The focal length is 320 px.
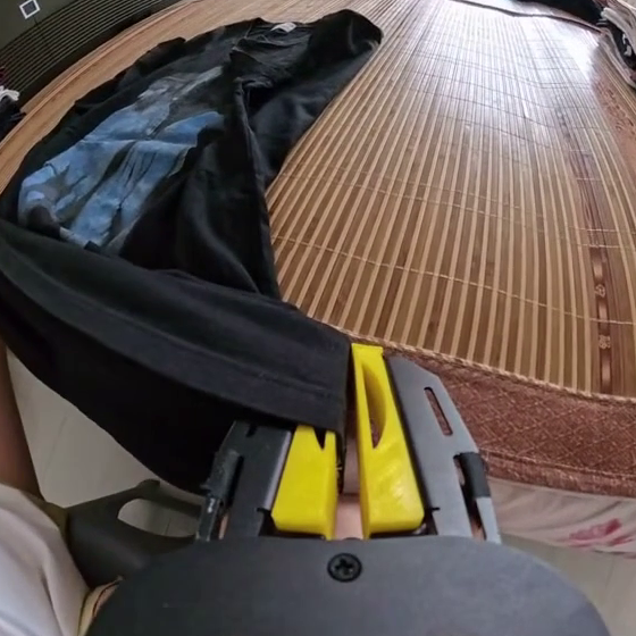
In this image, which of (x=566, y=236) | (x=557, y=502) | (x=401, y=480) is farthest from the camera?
(x=566, y=236)

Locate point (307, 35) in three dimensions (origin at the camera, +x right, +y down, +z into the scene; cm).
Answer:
(-3.0, -46.5, 40.5)

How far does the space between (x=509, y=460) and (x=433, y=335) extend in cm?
8.6

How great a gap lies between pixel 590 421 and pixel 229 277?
9.64 inches

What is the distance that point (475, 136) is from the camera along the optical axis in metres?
0.269

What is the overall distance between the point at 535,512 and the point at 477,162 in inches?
11.23

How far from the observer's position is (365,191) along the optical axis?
0.249 metres

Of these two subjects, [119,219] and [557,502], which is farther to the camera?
[119,219]

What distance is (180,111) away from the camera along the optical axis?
32.7 centimetres

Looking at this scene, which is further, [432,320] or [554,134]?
[554,134]

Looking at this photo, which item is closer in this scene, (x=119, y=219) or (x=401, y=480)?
(x=401, y=480)

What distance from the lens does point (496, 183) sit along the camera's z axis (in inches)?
9.32

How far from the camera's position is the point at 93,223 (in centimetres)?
26.5

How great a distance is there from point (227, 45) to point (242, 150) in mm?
392

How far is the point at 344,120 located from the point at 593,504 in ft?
1.287

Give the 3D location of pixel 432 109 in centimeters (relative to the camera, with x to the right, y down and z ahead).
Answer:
(12.4, -23.4, 29.7)

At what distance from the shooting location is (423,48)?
1.238ft

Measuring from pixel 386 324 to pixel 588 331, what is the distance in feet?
0.470

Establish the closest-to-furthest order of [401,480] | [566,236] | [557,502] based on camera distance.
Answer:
[401,480]
[557,502]
[566,236]

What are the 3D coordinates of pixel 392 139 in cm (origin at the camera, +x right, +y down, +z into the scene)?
(7.0, -17.5, 27.7)

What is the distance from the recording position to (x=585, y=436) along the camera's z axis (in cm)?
13.8

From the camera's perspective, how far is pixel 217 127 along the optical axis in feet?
0.925

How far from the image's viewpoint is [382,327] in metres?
0.194
